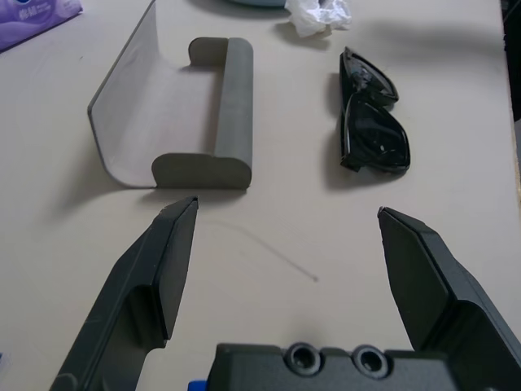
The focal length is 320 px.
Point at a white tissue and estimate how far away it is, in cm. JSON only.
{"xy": [312, 16], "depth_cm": 33.3}
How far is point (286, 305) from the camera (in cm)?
15.9
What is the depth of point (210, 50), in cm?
28.7
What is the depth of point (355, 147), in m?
0.21
